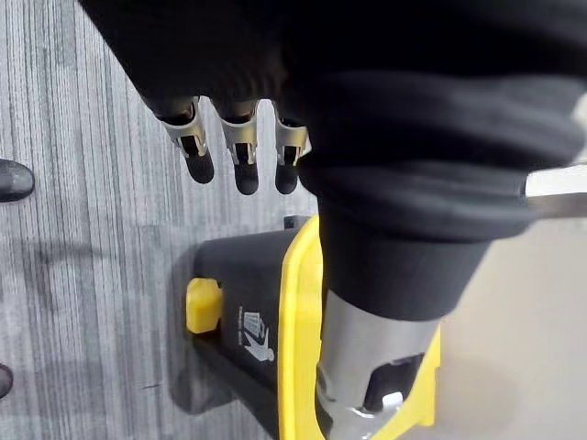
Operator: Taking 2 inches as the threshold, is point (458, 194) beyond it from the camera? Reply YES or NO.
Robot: YES
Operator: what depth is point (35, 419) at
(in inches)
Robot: Approximately 18.0 inches.
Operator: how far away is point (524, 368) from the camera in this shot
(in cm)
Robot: Its depth is about 40.3 centimeters.
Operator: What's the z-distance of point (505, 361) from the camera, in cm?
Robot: 41.9 centimeters or so.
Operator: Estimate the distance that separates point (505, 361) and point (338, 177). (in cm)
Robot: They're about 51.2 centimeters apart.
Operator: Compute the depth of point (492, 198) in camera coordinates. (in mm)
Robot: Approximately 70 millimeters.
